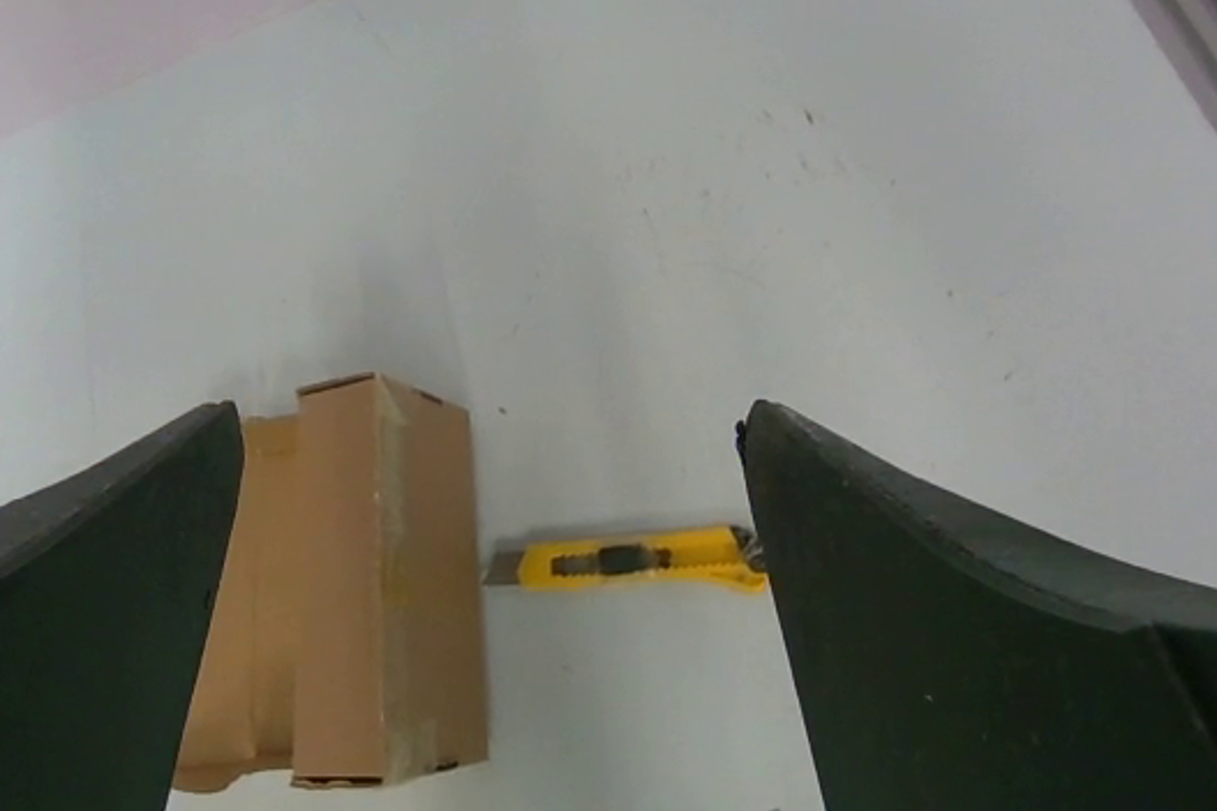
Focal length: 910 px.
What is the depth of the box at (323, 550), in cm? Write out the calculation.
Physical span ≈ 18.2 cm
Endpoints: (319, 383), (331, 785)
Span in the image = √((331 − 319)² + (785 − 383)²) = 402 px
Depth = focal length × physical span ÷ span in the image = 910 × 18.2 ÷ 402 = 41.2 cm
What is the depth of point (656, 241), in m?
0.52
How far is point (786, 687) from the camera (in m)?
0.42
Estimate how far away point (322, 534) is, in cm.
42.3
